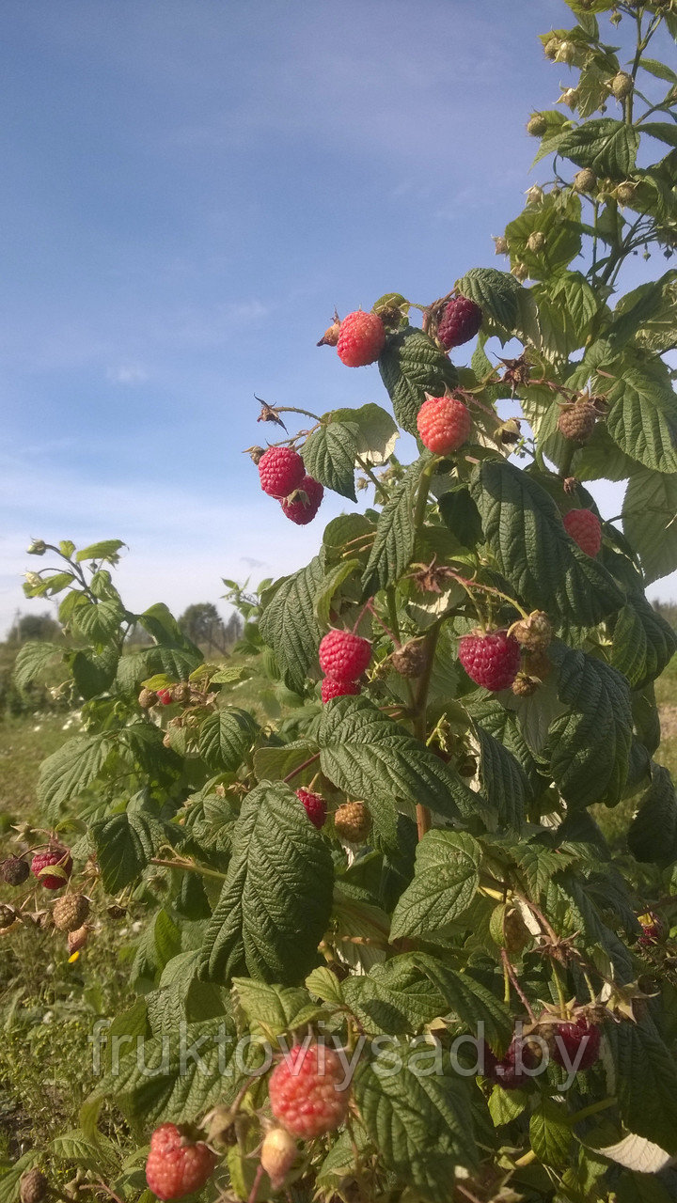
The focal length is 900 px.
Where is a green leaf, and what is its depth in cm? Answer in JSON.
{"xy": [271, 893], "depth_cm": 29.9}
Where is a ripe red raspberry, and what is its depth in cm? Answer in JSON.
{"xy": [309, 1091], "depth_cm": 23.6}
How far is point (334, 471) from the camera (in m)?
0.339
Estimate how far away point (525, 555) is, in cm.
31.5
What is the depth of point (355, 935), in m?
0.364
